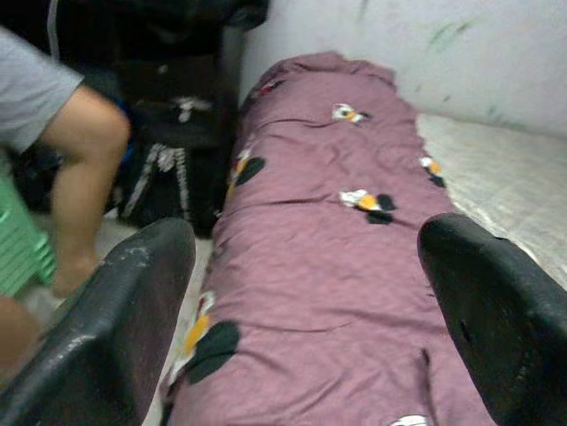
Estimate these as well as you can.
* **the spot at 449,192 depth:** 91.2 centimeters
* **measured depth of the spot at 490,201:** 90.6 centimeters
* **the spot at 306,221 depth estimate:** 69.9 centimeters
